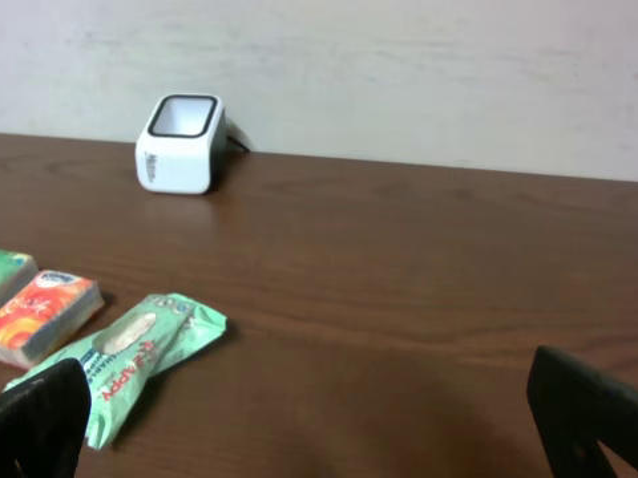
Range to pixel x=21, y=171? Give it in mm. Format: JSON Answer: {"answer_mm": 540}
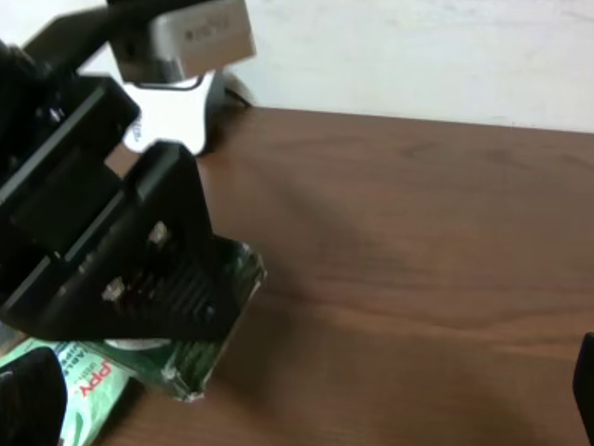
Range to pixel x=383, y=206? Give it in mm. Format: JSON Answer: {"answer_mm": 432}
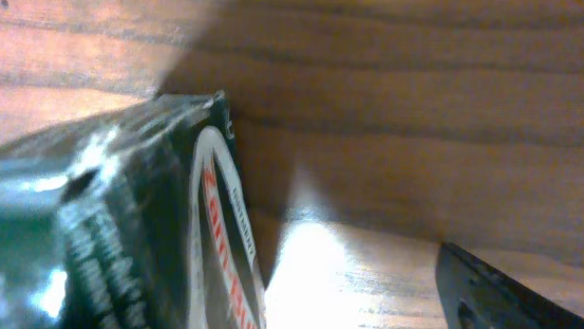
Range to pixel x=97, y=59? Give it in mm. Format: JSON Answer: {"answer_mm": 89}
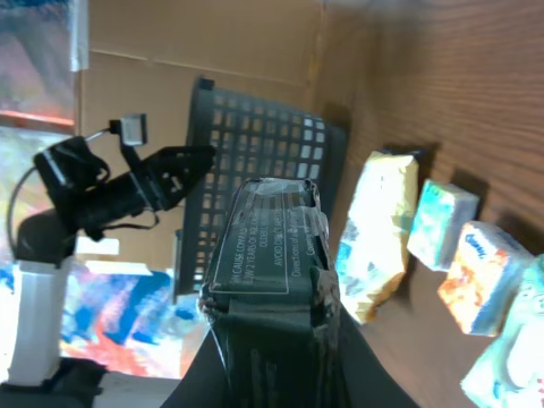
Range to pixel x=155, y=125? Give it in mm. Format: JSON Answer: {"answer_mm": 942}
